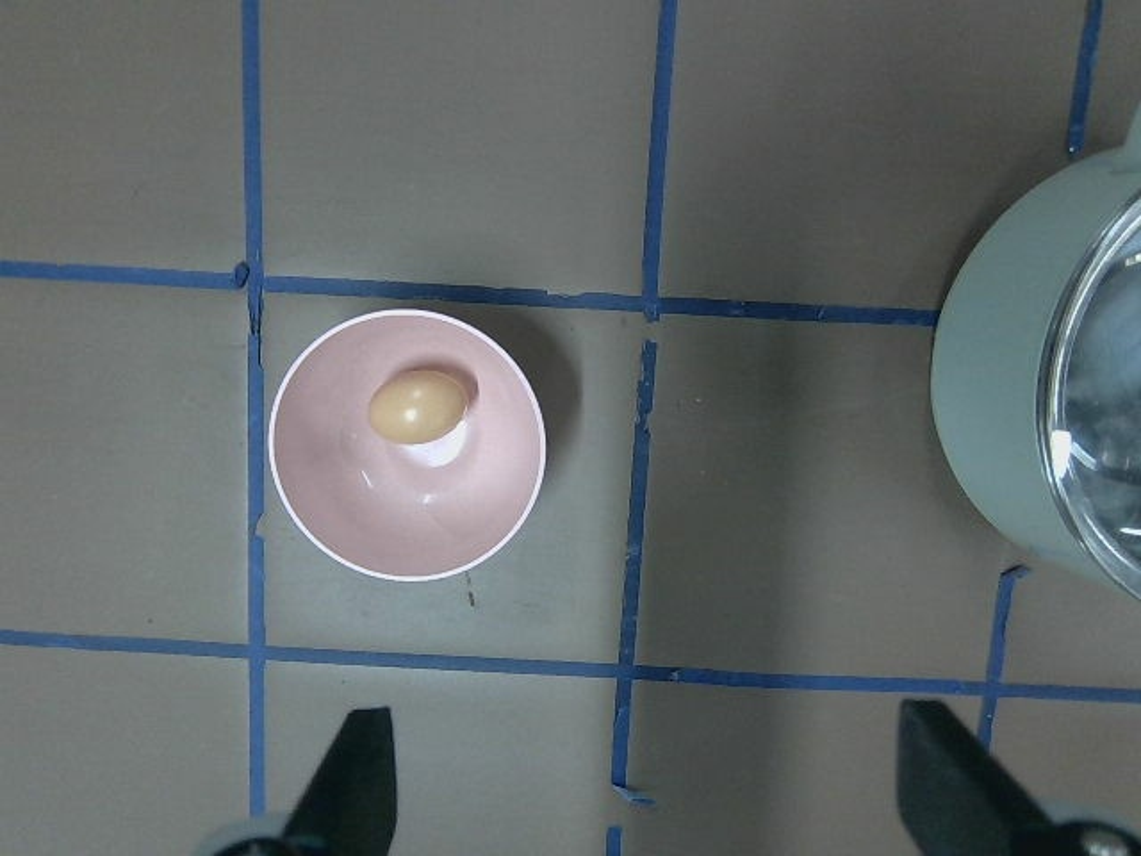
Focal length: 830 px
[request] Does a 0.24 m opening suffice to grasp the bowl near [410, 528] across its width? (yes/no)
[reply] Yes
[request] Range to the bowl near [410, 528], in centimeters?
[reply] Seen from the camera, the bowl near [410, 528] lies at a depth of 48.9 cm.
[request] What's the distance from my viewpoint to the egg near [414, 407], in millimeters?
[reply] The egg near [414, 407] has a depth from the camera of 469 mm.
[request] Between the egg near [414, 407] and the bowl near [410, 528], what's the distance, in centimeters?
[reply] As the crow flies, the egg near [414, 407] to the bowl near [410, 528] is 7.4 cm.
